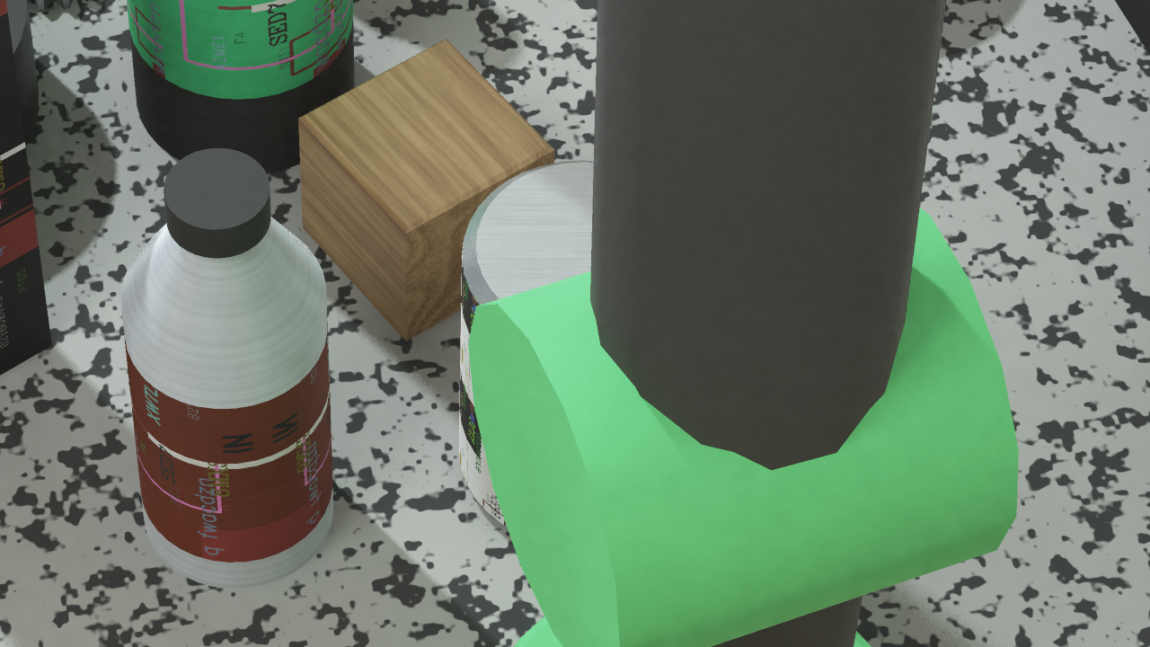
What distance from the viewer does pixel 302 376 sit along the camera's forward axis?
1.063m

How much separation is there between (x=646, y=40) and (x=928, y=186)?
46.6cm

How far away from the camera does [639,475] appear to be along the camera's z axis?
2.867ft

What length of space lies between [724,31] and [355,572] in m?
0.405

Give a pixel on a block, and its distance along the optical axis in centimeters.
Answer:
[410,179], 115.9 centimeters

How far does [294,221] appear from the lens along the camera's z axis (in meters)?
1.224

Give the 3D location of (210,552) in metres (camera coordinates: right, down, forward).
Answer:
(-0.113, 0.071, 1.117)

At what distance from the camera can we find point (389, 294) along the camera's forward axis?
1.184 m

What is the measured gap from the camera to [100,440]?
3.824 feet

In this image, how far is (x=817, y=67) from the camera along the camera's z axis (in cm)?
77.8

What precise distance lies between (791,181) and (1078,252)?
44.0 cm

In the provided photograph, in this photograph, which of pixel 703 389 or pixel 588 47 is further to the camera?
pixel 588 47

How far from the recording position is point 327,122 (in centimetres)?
117.3

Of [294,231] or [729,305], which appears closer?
[729,305]

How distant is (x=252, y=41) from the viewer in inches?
46.51

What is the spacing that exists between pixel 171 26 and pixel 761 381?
38.6cm

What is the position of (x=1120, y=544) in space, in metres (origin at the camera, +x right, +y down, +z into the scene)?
(0.175, 0.071, 1.155)

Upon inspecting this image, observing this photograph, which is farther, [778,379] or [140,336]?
[140,336]
